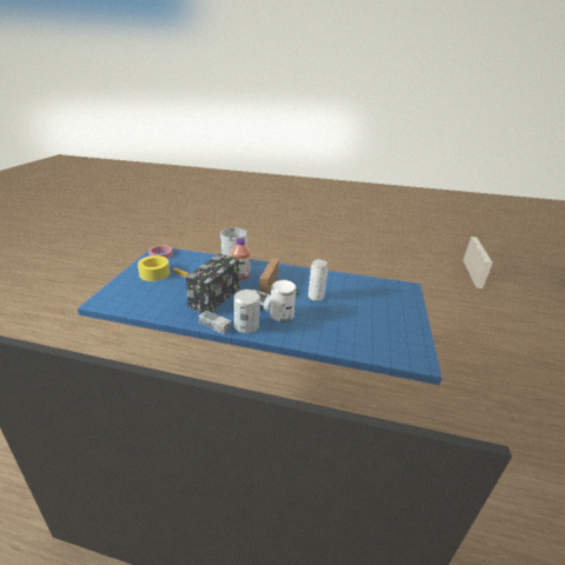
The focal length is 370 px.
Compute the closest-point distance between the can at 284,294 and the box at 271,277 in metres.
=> 0.08
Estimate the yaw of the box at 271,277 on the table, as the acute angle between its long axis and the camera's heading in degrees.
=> 11
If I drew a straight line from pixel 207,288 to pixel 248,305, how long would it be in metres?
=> 0.15
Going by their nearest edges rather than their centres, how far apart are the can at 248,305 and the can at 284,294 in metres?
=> 0.05
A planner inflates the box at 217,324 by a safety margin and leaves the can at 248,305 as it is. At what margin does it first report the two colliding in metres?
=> 0.01
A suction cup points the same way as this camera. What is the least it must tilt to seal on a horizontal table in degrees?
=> 60
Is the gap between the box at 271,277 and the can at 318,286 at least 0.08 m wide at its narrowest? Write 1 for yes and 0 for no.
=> 1
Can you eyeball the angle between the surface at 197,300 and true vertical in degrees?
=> 0
